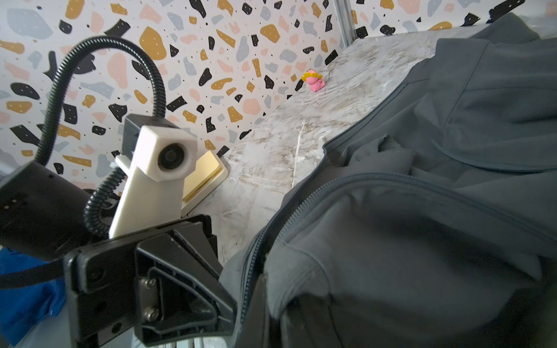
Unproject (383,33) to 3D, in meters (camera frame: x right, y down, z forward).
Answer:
(0.331, -0.396, 0.591)

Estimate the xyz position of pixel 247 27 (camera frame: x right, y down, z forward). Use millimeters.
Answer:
(-78, -391, 560)

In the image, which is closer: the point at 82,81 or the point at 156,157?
the point at 156,157

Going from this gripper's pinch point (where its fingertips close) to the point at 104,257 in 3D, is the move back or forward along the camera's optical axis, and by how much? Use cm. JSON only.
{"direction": "forward", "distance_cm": 2.1}

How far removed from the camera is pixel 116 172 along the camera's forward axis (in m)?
0.157

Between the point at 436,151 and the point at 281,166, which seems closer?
the point at 436,151

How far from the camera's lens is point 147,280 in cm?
12.7

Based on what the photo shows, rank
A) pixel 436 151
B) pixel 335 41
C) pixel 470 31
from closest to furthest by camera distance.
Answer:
pixel 436 151 → pixel 470 31 → pixel 335 41

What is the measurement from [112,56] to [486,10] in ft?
2.696

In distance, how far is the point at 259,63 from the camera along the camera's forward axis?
2.000 feet

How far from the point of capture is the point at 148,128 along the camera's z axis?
12.5 centimetres

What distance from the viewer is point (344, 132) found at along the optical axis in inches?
13.78

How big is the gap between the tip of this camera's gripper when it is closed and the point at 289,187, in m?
0.273

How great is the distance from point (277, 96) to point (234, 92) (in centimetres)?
14.9

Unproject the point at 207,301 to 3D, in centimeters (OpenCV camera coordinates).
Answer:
(-2.6, 4.8, 7.7)

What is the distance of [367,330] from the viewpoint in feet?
0.203

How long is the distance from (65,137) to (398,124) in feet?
2.404

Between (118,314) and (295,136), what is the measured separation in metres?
0.401

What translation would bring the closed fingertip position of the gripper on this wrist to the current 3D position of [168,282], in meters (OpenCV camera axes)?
(-0.070, 0.019, 0.038)

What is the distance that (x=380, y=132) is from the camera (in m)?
0.293

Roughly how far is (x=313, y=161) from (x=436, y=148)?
184 mm

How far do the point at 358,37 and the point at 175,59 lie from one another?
0.592 metres

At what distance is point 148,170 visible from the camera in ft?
0.410

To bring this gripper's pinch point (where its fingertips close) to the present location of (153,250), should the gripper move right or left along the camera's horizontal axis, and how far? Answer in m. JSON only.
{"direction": "left", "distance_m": 0.076}

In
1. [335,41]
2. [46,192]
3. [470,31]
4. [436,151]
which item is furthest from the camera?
[335,41]

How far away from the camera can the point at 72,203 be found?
0.541ft

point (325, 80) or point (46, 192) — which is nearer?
point (46, 192)
